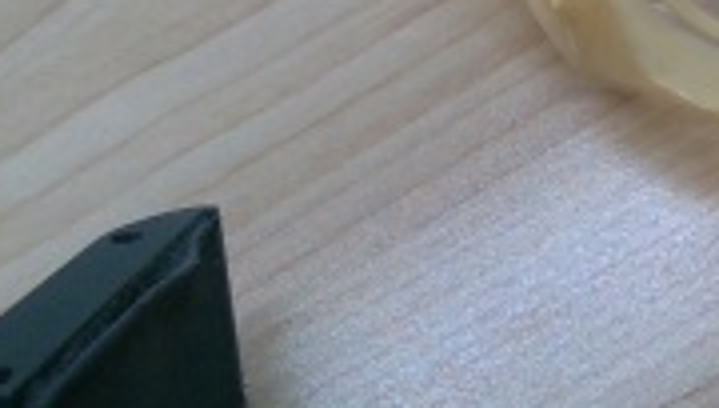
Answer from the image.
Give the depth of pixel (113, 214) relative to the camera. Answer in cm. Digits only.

12.3

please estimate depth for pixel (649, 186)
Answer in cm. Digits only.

11.1

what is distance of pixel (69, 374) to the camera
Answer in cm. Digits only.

6.9

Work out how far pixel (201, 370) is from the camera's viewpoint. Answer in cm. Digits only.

8.7

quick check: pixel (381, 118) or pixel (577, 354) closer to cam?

pixel (577, 354)

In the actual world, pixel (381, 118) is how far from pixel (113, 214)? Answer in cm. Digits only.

3.7

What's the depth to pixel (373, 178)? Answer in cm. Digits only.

11.9

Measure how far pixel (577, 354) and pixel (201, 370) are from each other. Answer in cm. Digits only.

4.4

